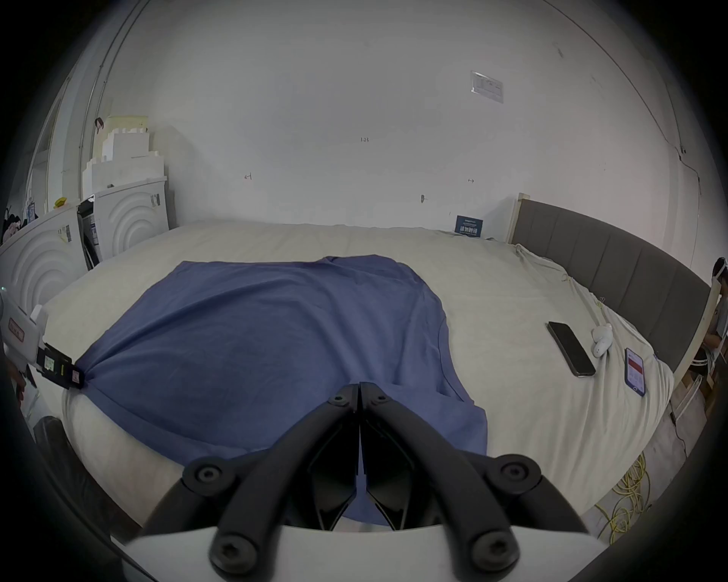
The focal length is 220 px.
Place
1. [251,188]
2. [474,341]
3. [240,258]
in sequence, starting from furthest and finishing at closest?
[251,188] > [240,258] > [474,341]

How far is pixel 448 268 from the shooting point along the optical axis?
60.3cm

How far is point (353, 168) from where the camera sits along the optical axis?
100.7cm

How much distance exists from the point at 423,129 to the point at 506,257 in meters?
0.78

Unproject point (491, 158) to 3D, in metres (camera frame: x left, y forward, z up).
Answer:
(-0.734, 0.947, 0.764)

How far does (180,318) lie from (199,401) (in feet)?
0.65

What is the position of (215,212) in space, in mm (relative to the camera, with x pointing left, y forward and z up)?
(928, 1079, 494)

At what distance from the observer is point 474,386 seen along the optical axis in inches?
9.95

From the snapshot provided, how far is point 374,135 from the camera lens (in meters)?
0.92

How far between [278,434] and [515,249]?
1.19m

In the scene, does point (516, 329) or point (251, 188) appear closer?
point (516, 329)

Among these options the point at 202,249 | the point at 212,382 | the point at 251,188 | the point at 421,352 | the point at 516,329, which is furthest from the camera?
the point at 251,188

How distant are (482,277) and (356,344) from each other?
0.45 metres

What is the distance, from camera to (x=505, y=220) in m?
1.12

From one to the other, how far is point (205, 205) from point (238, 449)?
56.72 inches

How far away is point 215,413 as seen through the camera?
0.589 ft

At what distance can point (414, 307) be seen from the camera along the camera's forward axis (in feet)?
1.29

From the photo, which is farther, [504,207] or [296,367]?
[504,207]

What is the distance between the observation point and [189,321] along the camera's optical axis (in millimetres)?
298

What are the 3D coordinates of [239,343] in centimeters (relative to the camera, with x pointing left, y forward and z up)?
(18.5, 28.1, -7.6)

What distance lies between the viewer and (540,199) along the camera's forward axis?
1029 millimetres

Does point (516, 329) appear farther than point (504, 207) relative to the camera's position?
No

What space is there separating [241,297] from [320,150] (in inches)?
37.11
